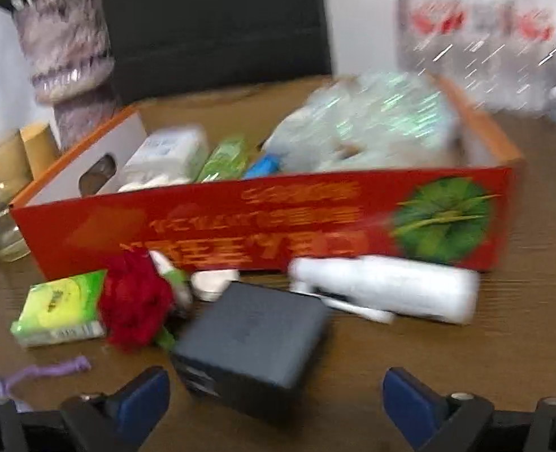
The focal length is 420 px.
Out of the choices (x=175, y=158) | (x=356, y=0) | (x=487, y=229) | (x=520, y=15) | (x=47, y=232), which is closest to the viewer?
(x=487, y=229)

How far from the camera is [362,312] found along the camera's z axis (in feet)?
0.71

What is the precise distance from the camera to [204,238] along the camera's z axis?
0.25 metres

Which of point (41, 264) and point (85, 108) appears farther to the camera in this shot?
point (85, 108)

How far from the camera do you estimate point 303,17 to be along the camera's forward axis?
0.40m

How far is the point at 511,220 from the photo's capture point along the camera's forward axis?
0.28m

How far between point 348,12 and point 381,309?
0.42 metres

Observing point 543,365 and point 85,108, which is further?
point 85,108

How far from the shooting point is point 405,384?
0.371ft

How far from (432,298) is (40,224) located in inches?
9.83

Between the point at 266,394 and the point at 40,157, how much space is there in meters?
0.42

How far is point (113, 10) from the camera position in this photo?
0.42 metres

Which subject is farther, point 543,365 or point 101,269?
point 101,269

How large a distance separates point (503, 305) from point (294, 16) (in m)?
0.34

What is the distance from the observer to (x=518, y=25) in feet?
1.34

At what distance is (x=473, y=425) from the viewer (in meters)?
0.07

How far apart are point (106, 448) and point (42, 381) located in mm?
186

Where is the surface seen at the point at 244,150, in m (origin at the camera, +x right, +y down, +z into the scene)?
(-0.030, -0.070, 0.387)

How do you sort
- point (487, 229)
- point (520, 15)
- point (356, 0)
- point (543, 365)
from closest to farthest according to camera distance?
point (543, 365) < point (487, 229) < point (520, 15) < point (356, 0)

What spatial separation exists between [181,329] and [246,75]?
312 mm

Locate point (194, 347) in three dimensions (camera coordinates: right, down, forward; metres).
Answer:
(-0.037, 0.053, 0.178)

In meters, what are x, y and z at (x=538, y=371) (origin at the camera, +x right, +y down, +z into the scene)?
(0.129, 0.067, 0.169)

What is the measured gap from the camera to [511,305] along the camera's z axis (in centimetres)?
20.9
